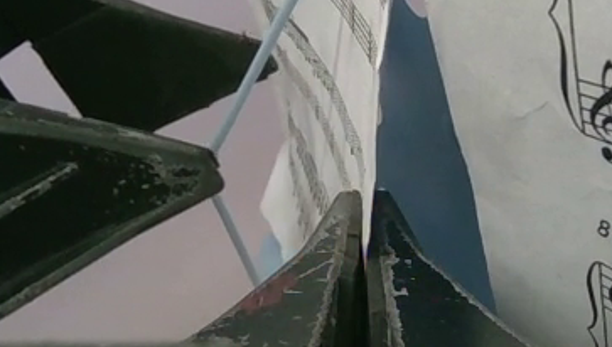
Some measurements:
> How far is the surface at (383, 282) from me, looking through this camera? A rough figure will do. Reply in plain English.
Estimated at 98 mm.
> please estimate depth for the surface at (19, 164)
A rough figure will do. Reply in plain English.
It's about 189 mm away.
> Which is at less depth: the surface at (257, 122) or the surface at (292, 327)? Reply in plain English.
The surface at (292, 327), it seems.
> Let me know the depth of the surface at (270, 304). A rough figure will do. Reply in plain English.
Its depth is about 92 mm.
> Judge whether the surface at (176, 78) lies more than 200 mm away from the camera. Reply YES or NO.
YES.
> Please tell me the depth of the surface at (27, 332) as seen from the camera. A rough figure will do. Reply in plain English.
Somewhere near 787 mm.
